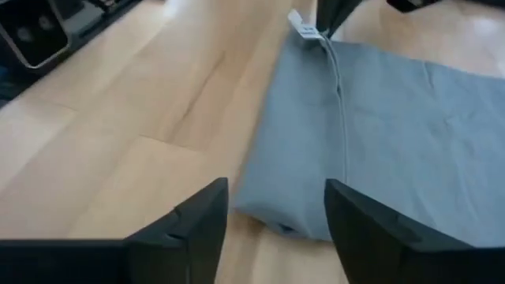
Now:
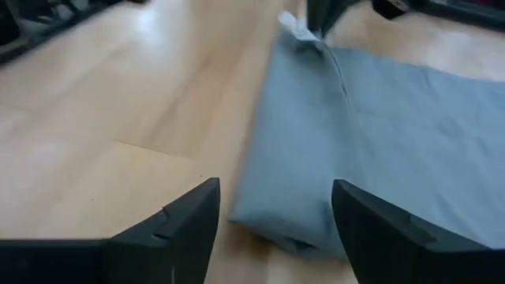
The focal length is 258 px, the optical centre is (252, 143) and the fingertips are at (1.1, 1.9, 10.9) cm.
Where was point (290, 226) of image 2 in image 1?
[278, 213]
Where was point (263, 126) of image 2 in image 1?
[267, 124]
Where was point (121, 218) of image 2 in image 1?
[145, 210]
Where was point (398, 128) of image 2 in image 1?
[389, 126]
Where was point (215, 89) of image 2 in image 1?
[227, 87]
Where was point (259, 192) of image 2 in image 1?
[258, 185]
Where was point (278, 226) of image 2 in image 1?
[269, 212]
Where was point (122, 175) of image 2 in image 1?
[148, 167]
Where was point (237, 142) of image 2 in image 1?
[244, 138]
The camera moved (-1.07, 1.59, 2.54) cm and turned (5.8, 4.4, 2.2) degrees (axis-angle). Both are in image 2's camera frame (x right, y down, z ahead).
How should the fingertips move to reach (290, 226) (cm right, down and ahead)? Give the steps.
Match in image 1: (278, 213)
Lens distortion: small
With the camera's turn undone = (278, 213) rotated by (-5.8, -4.4, -2.2) degrees = (262, 241)
Shift in x = 262 - 290 = -28 px
Pixels from centre = 262 - 252 = 10 px
Depth = (focal length * move right - pixels from centre * move ahead) / shift = (258 * (-1.07) - 10 * 2.54) / (-28) = (-276.06 - 25.4) / (-28) = -301.46 / (-28) = 10.8 cm
Right of the camera = (x - centre x) * depth / focal length = (290 - 252) * 10.8 / 258 = 1.6 cm
Down from the camera = (y - centre y) * depth / focal length = (226 - 143) * 10.8 / 258 = 3.5 cm
Offset = (right, down, depth) - fingertips = (1.6, 3.5, 10.8) - (1.1, 1.9, 10.9) = (0.5, 1.6, -0.1) cm
Between the fingers? maybe
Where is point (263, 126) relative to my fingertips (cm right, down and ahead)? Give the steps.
Match in image 1: (267, 124)
Lens distortion: small
With the camera's turn undone = (267, 124) rotated by (-5.8, -4.4, -2.2) degrees = (247, 150)
Shift in y = 150 - 126 = 24 px
Pixels from centre = 150 - 143 = 7 px
Depth = (focal length * move down - pixels from centre * move ahead) / shift = (258 * 1.59 - 7 * 2.54) / 24 = (410.22 - 17.78) / 24 = 392.44 / 24 = 16.4 cm
Right of the camera = (x - centre x) * depth / focal length = (263 - 252) * 16.4 / 258 = 0.7 cm
Down from the camera = (y - centre y) * depth / focal length = (126 - 143) * 16.4 / 258 = -1.1 cm
Offset = (right, down, depth) - fingertips = (0.7, -1.1, 16.4) - (1.1, 1.9, 10.9) = (-0.4, -3.0, 5.5) cm
Between the fingers? no
